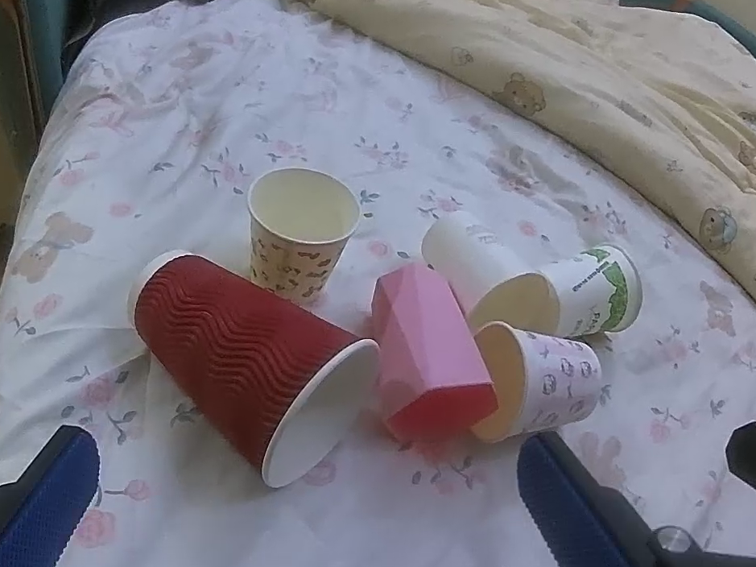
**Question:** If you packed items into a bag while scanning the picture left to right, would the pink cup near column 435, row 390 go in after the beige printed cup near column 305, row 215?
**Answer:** yes

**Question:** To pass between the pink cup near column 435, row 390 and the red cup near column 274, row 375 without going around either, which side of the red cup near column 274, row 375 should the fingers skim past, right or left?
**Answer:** right

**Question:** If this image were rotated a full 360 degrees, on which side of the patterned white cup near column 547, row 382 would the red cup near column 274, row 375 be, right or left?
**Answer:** left

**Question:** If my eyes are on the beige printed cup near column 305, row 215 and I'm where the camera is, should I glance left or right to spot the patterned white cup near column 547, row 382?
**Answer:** right

